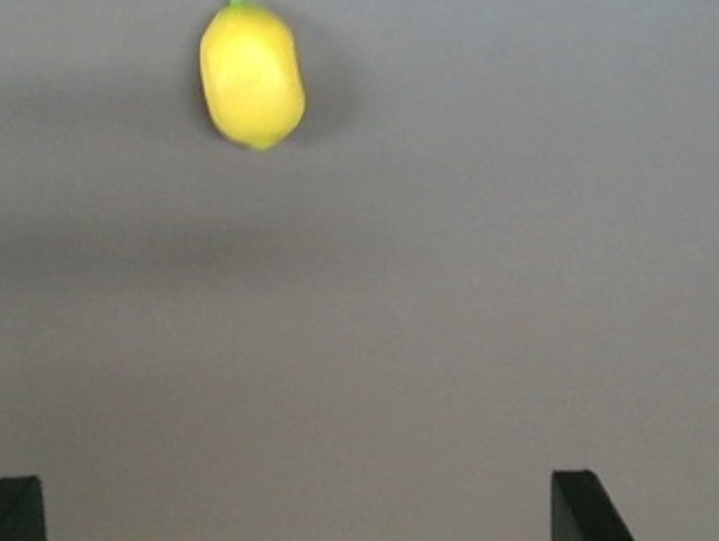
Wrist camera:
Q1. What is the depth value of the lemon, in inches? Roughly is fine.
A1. 19 inches

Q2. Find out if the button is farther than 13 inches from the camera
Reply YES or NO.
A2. This photo doesn't show any button.

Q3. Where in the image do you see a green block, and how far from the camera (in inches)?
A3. I can't see the green block here.

